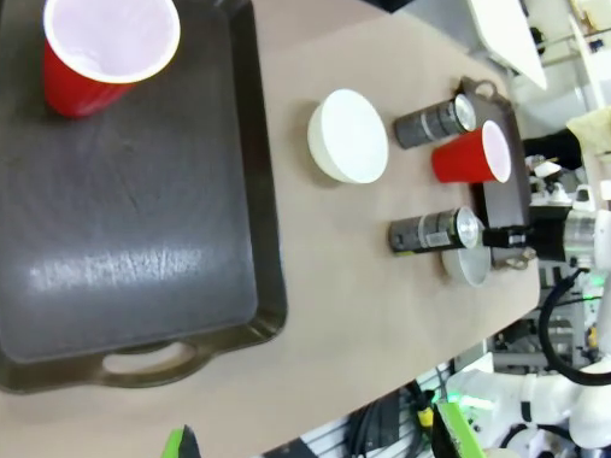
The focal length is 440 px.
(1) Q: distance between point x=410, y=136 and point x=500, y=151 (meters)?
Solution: Roughly 0.136 m
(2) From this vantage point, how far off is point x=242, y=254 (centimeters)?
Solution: Roughly 43.9 cm
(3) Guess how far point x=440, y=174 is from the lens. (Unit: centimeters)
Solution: Roughly 67.4 cm
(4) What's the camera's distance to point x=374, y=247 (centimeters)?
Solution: Roughly 57.0 cm
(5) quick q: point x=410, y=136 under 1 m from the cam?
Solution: Yes
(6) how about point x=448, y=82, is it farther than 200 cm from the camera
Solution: No
